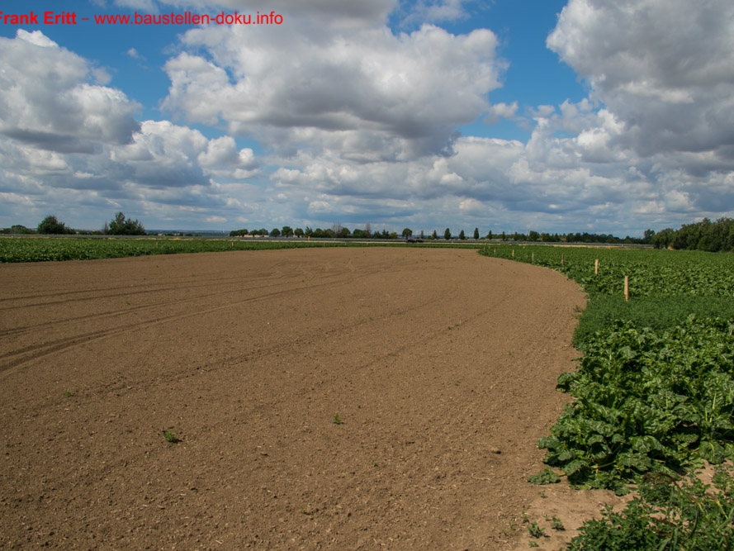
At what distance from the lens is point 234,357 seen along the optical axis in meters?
11.2

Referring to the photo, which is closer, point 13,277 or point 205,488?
point 205,488

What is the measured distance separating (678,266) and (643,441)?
118 ft

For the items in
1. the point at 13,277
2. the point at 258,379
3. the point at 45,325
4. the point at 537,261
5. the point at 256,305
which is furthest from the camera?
the point at 537,261

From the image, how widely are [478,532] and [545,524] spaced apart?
0.67 metres

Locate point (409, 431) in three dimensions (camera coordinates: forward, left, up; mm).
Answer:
(7462, -609, -2251)

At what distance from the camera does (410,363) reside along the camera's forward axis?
36.0ft

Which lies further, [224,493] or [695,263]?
[695,263]

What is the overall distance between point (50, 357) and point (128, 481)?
20.5ft

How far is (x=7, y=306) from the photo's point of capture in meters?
16.5

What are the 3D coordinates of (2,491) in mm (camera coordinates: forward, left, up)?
(5623, 3920, -2331)

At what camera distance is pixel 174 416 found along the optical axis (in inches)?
307

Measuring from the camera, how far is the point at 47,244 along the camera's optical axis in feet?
144

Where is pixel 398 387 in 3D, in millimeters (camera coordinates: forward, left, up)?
(9408, -573, -2027)

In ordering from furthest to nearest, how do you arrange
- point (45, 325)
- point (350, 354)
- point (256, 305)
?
1. point (256, 305)
2. point (45, 325)
3. point (350, 354)

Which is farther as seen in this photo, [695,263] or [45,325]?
[695,263]

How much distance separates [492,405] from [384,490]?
3326mm

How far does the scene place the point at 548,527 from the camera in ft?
16.4

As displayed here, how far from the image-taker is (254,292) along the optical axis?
21926 millimetres

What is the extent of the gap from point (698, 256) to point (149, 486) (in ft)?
225

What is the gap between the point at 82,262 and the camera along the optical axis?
33.9 m

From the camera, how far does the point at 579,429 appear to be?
244 inches

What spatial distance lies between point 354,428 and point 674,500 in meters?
4.12
